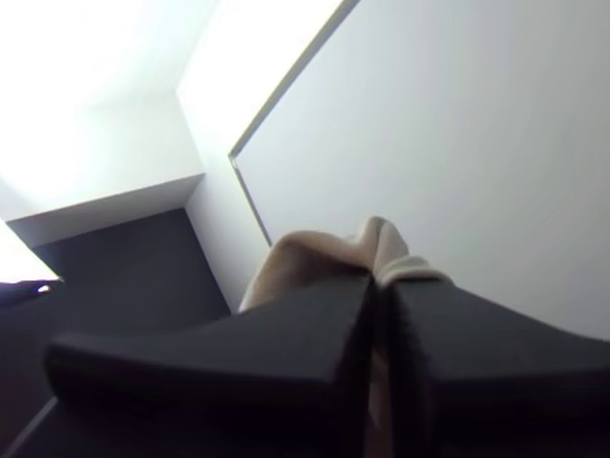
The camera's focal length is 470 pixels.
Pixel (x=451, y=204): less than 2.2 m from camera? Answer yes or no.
yes
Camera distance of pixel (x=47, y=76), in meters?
1.41 m
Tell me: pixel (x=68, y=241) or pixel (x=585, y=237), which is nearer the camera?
pixel (x=585, y=237)
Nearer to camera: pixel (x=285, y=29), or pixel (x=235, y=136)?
pixel (x=285, y=29)
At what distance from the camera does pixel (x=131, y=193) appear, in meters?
1.75 m
